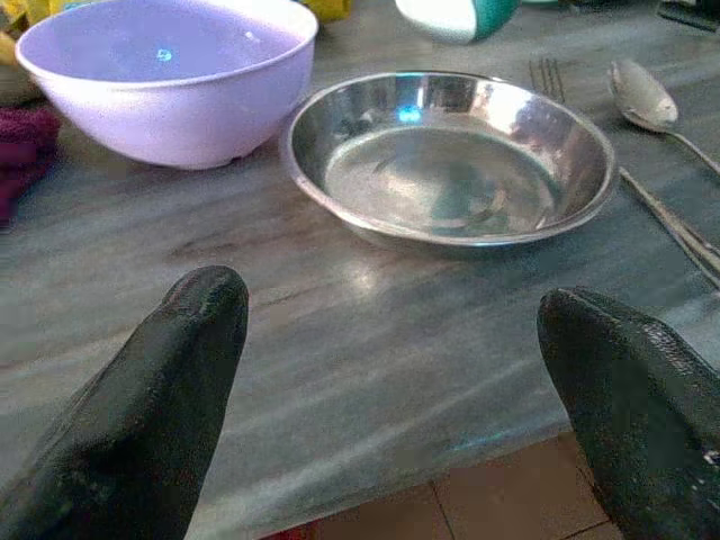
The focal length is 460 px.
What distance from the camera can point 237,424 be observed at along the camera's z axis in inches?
5.82

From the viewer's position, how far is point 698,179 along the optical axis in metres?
0.249

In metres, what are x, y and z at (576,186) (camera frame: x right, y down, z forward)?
(0.101, -0.039, 0.218)

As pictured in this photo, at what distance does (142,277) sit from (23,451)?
0.247ft

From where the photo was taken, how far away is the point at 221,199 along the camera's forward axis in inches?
9.04

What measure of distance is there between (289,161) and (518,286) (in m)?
0.112

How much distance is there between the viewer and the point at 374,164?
0.801 ft

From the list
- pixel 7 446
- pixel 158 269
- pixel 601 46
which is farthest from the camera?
pixel 601 46

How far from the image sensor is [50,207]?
0.225 metres

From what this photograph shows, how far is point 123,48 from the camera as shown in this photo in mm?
256

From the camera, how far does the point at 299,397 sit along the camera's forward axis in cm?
15.5

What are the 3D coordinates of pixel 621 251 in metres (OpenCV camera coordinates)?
(0.117, -0.007, 0.208)

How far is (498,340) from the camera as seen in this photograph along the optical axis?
0.173m

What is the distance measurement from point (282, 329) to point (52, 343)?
8.6cm

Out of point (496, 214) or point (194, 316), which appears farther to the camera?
point (496, 214)

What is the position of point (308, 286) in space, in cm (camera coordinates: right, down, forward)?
(-2.3, 0.8, 19.0)

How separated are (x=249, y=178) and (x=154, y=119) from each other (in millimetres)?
56

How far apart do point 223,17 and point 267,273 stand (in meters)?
0.177

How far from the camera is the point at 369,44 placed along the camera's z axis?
1.277 feet

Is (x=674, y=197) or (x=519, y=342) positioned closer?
(x=519, y=342)

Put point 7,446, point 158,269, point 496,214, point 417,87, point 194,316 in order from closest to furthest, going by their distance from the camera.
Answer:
point 194,316 → point 7,446 → point 158,269 → point 496,214 → point 417,87

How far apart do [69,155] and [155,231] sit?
0.093 metres

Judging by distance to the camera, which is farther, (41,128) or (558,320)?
(41,128)
